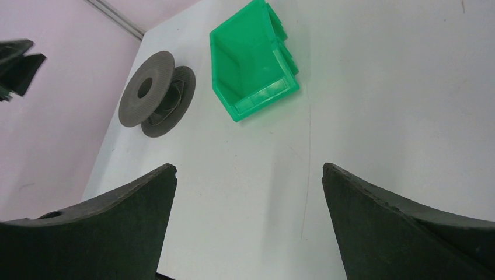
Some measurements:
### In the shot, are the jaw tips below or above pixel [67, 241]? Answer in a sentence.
In the shot, the jaw tips are above pixel [67, 241].

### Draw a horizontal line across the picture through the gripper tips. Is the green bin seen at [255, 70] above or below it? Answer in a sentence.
The green bin seen at [255, 70] appears above the gripper tips in the picture.

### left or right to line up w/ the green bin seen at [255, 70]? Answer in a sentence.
The answer is right.

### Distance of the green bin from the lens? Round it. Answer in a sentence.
I'd estimate 47 centimetres.

